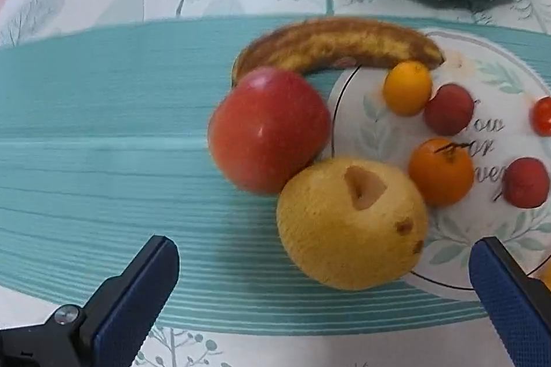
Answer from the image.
(1) teleop here, will the yellow pear at [352, 219] fit between the pads at 100 mm open? (yes/no)
Solution: Yes.
(2) What depth does the camera see the yellow pear at [352, 219] at? Roughly is fine.
Solution: 146 mm.
(3) What's the depth of the red apple at [271, 125] in this frame? Roughly is fine.
Solution: 161 mm.
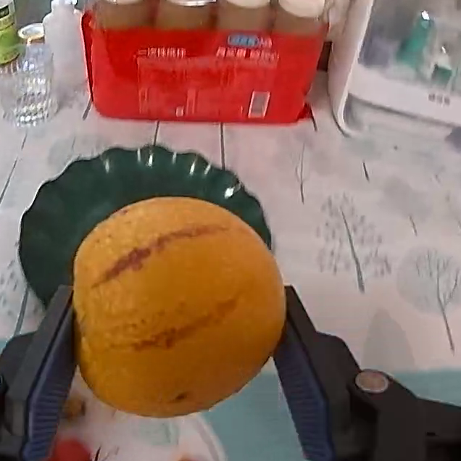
(4) teleop here, will the orange-yellow striped melon at [180, 307] fit between the pads at 100 mm open? (yes/no)
Solution: Yes.
(5) What depth does the camera see the orange-yellow striped melon at [180, 307] at? Roughly is fine.
Solution: 93 mm.
(6) What's the depth of the white appliance at [437, 42] in this frame? Roughly is fine.
Solution: 461 mm.
